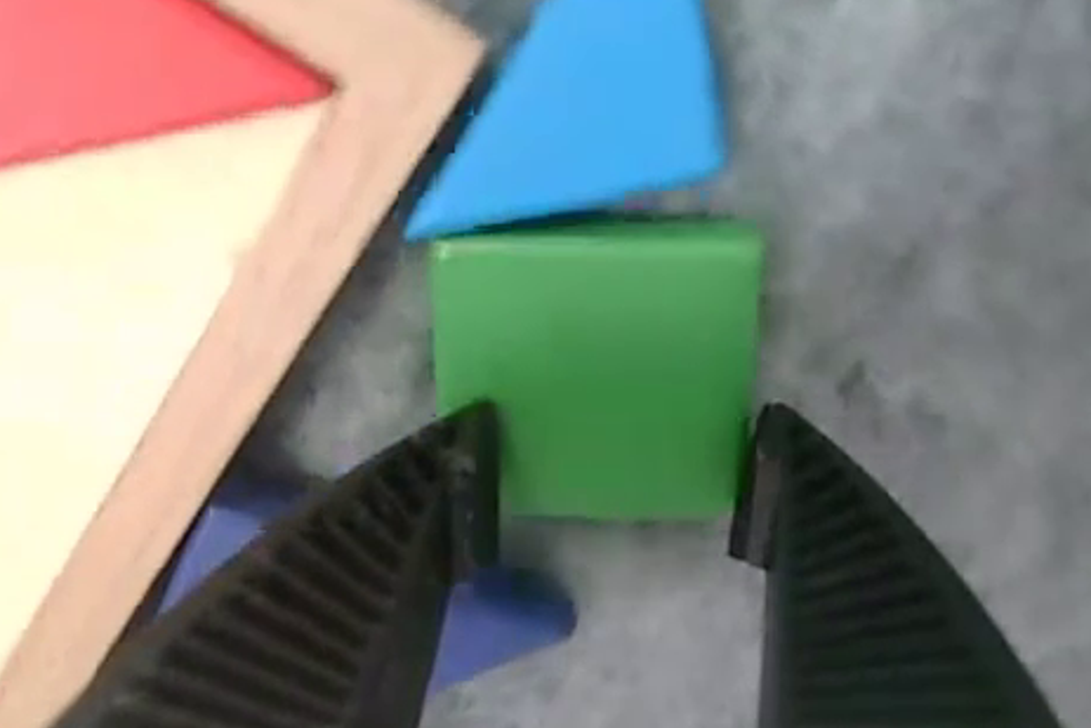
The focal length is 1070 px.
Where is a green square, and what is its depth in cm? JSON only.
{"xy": [609, 349], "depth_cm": 11.9}
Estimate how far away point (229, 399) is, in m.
0.12
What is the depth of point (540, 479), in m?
0.12
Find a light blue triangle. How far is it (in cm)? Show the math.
Position in the image: (609, 90)
Endpoints: (528, 23), (724, 141)
Span in the image = sqrt((724 - 528)**2 + (141 - 23)**2) = 229 px
Real span ~ 2.4 cm
Distance from the camera = focal length * real span / span in the image = 1070 * 2.4 / 229 = 11.2 cm
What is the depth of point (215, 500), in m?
0.12
